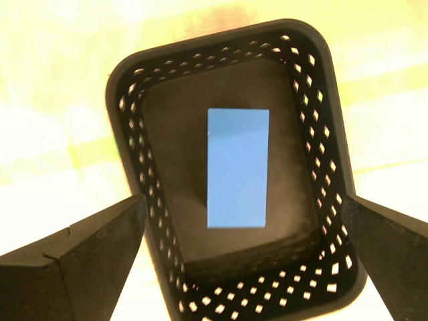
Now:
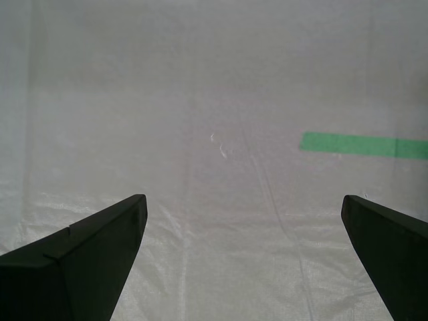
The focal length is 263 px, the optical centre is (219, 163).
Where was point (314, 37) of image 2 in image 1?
out of view
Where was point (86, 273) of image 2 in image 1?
on the gripper
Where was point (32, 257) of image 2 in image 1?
on the gripper
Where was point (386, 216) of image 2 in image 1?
on the gripper
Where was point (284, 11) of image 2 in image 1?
out of view
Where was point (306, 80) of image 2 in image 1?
out of view
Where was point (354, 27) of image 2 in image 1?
out of view
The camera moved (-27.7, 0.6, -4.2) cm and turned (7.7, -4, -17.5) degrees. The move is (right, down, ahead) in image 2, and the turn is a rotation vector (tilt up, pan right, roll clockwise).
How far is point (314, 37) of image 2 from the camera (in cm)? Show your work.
In image 1: out of view, so can't triangulate
Depth by eye ≈ 26.3 cm
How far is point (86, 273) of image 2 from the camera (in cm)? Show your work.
In image 1: it moves with the camera, so can't triangulate
Depth by eye ≈ 6.7 cm
